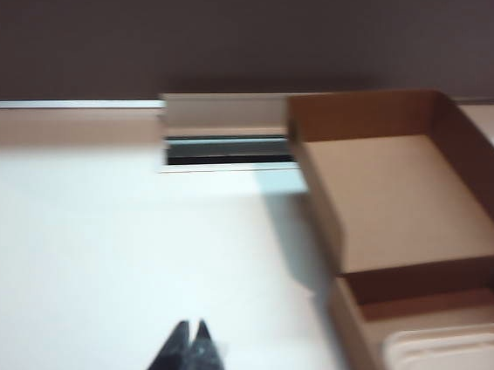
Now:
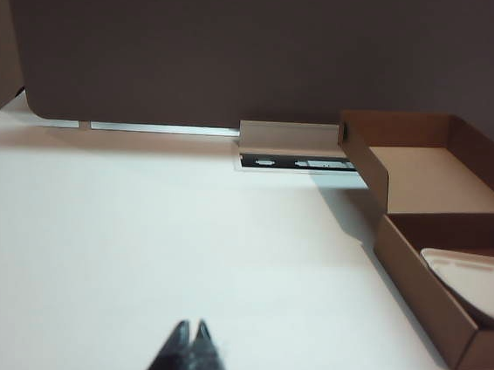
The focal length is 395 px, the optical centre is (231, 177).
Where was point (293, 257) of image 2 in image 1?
[217, 334]
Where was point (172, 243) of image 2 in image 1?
[49, 325]
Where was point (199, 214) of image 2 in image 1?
[96, 261]
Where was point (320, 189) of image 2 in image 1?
[266, 198]
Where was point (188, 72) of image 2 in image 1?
[81, 30]
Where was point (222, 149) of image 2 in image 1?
[143, 134]
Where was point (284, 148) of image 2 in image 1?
[223, 126]
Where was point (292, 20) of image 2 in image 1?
out of view
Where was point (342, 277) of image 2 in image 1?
[280, 363]
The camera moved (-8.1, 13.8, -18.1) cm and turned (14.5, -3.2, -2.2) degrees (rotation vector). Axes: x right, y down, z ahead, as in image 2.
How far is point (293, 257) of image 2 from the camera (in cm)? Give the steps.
In image 1: (217, 334)
Lens distortion: small
With the camera's turn undone = (217, 334) rotated by (-14.5, 3.2, 2.2) degrees = (230, 465)
Parallax in y = 465 − 257 = 208 px
Pixels from centre = 465 − 177 = 288 px
Depth = (focal length × move down − pixels from centre × move ahead) / parallax = (395 × 13.8 − 288 × (-18.1)) / 208 = (5451 − (-5212.8)) / 208 = 10663.8 / 208 = 51.3 cm
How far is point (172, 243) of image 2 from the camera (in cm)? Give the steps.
In image 1: (49, 325)
Lens distortion: small
With the camera's turn undone = (49, 325) rotated by (-14.5, 3.2, 2.2) degrees = (44, 440)
Parallax in y = 440 − 243 = 197 px
Pixels from centre = 440 − 177 = 263 px
Depth = (focal length × move down − pixels from centre × move ahead) / parallax = (395 × 13.8 − 263 × (-18.1)) / 197 = (5451 − (-4760.3)) / 197 = 10211.3 / 197 = 51.8 cm
